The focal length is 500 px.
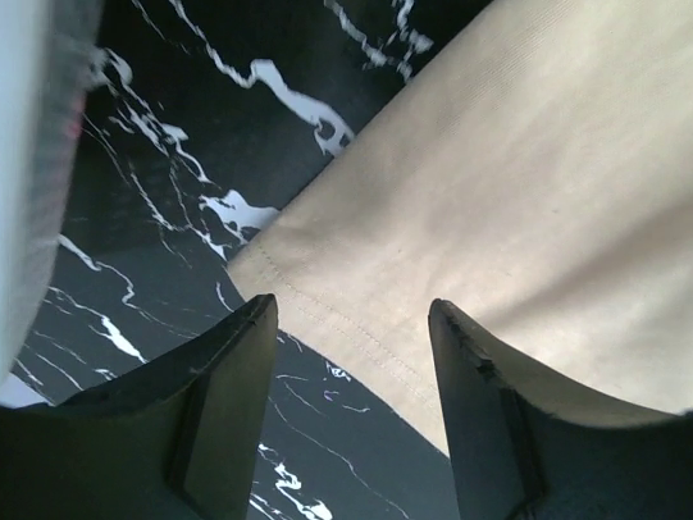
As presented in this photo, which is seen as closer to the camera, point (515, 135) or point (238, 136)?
point (515, 135)

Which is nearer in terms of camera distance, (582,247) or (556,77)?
(556,77)

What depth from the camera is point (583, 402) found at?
2.97 inches

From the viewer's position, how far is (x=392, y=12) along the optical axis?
0.14m

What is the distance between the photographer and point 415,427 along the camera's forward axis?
234 mm

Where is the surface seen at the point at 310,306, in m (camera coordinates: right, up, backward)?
(-0.015, -0.019, -0.208)

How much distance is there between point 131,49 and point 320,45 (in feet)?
0.23

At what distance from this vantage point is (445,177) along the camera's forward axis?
16.2cm

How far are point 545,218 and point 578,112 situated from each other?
3.5 cm

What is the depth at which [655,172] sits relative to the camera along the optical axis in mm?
141

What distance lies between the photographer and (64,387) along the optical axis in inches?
12.53

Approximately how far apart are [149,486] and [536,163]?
0.13m

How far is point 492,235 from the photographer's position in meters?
0.17

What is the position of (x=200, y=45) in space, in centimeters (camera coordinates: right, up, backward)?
(-4.8, 7.1, -16.4)

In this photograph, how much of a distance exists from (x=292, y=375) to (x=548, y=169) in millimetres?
152

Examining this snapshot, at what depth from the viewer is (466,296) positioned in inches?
7.30

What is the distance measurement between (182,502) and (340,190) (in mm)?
121

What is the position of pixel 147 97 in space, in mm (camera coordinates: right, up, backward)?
(-73, 59, -182)

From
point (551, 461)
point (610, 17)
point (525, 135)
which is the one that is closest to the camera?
point (551, 461)

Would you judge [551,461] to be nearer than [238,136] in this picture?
Yes

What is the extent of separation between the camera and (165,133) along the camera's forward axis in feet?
0.62

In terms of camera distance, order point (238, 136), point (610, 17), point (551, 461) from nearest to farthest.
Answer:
point (551, 461) < point (610, 17) < point (238, 136)

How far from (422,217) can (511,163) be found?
0.117 feet
